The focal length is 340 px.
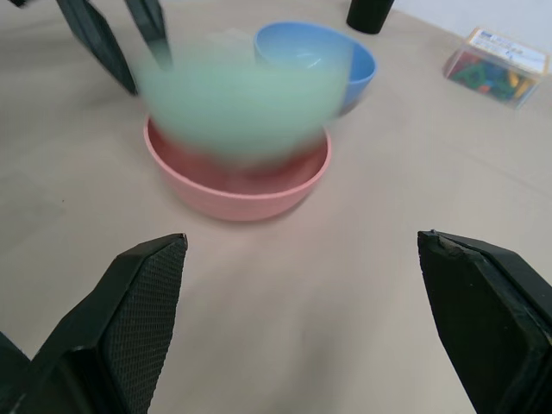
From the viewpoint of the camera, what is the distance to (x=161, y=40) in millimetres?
202

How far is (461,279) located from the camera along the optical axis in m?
0.075

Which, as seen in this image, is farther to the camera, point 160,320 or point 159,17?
point 159,17

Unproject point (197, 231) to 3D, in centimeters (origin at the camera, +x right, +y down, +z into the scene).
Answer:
(-5.3, 1.8, 25.0)

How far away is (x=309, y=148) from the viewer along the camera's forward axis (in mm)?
274

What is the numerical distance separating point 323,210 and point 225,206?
0.308 feet

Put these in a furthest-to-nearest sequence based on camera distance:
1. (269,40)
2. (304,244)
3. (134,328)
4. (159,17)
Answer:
(269,40) → (304,244) → (159,17) → (134,328)

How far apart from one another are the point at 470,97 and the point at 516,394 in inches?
21.04

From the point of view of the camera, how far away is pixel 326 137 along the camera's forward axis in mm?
278

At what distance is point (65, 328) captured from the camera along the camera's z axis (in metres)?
0.059

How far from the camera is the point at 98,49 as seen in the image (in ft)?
0.616

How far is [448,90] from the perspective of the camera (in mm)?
493

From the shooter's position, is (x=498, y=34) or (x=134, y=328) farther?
(x=498, y=34)

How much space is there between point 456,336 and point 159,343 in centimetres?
6.8

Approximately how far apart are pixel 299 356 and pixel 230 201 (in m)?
0.104

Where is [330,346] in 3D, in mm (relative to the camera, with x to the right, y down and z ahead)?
(36, 85, 206)

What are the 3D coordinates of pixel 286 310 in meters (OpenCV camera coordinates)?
(0.010, 0.068, 0.222)

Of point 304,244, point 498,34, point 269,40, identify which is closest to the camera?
point 304,244

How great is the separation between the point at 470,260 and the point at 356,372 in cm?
14.6

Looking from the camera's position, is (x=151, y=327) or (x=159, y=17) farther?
(x=159, y=17)

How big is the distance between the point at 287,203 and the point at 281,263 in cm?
4.3

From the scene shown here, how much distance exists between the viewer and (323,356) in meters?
0.201

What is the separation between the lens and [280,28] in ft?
1.237
